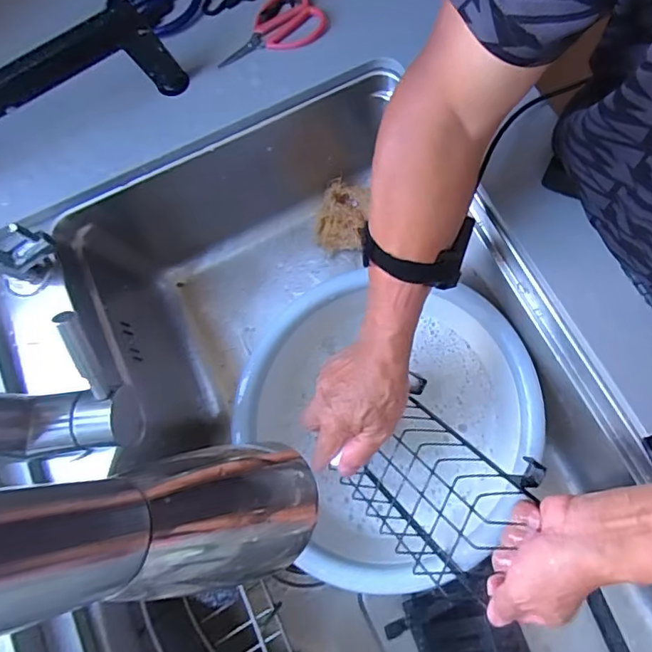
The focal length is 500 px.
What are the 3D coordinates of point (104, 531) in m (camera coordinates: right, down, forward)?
(-0.055, 0.051, 0.151)

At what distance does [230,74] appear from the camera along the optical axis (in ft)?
1.73

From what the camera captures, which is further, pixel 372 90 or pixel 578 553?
pixel 372 90

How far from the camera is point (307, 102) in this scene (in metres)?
0.53

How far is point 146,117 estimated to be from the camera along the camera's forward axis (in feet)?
1.76

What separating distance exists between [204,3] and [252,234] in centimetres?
28.2

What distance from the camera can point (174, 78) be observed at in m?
0.52

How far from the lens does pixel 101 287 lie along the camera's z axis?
66.4 cm

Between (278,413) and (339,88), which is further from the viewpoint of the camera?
(278,413)

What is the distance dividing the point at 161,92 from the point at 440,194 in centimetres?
34.5

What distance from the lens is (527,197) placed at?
0.45 meters

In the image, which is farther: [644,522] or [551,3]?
[644,522]

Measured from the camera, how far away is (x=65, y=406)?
42.3 cm

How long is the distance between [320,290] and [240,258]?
19.3cm

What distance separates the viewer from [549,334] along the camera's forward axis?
1.563 ft

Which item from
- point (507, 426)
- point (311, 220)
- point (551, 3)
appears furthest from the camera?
point (311, 220)

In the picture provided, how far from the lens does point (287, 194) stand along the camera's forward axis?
66.8cm

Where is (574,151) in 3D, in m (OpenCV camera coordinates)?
(0.183, -0.130, 0.331)

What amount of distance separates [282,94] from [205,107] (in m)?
0.08

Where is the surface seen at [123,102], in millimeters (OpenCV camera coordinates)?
(-207, -241, 541)

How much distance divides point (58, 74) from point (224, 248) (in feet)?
0.91

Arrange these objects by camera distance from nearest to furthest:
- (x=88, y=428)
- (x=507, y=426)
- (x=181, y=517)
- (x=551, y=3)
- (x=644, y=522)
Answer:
(x=181, y=517) < (x=551, y=3) < (x=644, y=522) < (x=88, y=428) < (x=507, y=426)
